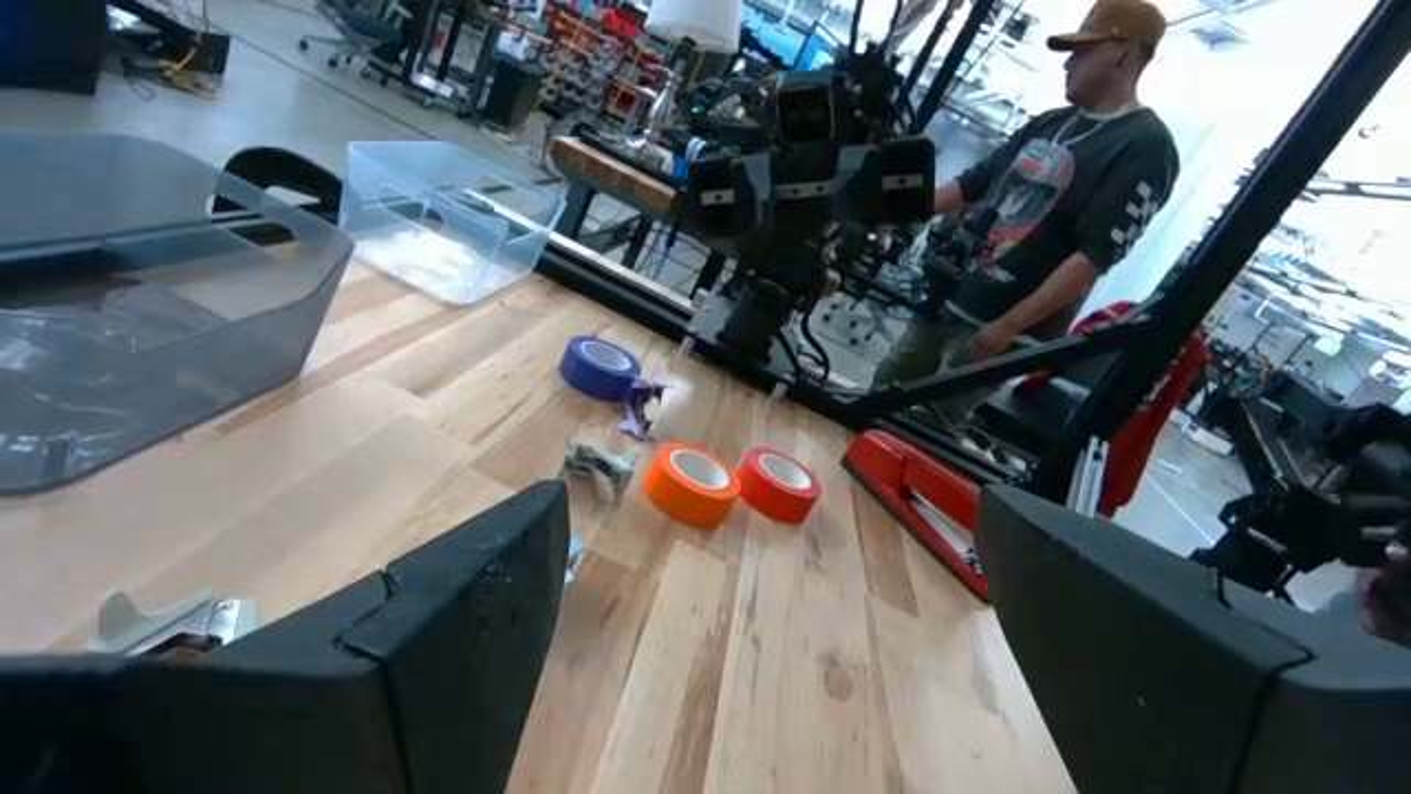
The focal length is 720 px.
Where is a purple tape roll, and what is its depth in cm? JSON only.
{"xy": [600, 367], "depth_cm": 55.3}
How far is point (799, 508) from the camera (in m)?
0.523
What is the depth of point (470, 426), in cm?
44.7
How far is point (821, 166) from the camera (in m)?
0.561
